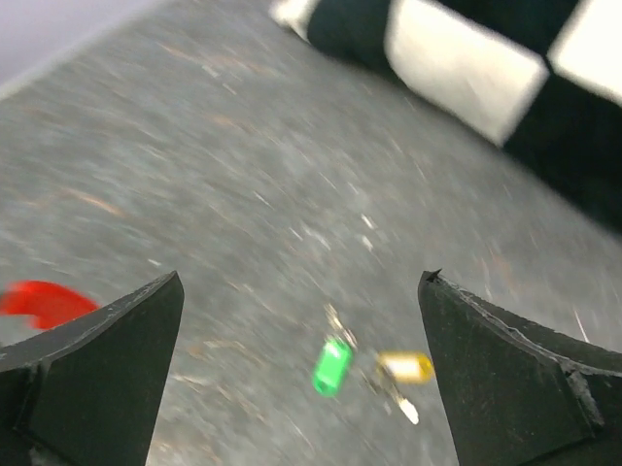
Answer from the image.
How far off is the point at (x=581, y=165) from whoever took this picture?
38.3 cm
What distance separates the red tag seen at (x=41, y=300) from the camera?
18.1 cm
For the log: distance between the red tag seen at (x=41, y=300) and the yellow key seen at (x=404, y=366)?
28.7 cm
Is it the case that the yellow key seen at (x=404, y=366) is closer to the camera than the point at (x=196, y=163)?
yep
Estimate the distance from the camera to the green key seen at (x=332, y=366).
36.8 cm
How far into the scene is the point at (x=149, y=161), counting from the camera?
50.0 cm
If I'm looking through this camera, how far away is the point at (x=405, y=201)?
45.5 cm
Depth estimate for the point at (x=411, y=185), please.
46.4 cm
